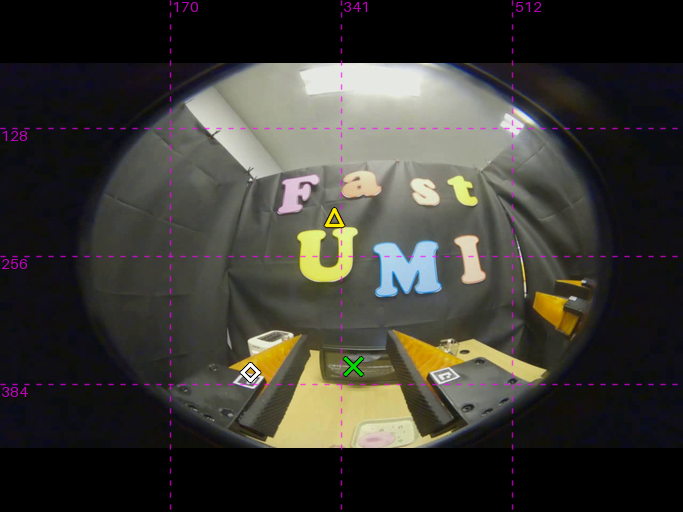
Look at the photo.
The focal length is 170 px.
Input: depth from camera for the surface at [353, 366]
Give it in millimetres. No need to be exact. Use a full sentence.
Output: In camera coordinates, the surface at [353, 366] has a depth of 472mm.
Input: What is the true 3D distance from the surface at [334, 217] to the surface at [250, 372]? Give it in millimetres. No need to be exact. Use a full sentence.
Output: Going straight from the surface at [334, 217] to the surface at [250, 372] covers 1031mm.
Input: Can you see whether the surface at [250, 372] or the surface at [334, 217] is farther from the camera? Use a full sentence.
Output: Between the surface at [334, 217] and the surface at [250, 372], the one that lies farther from the camera is the surface at [334, 217].
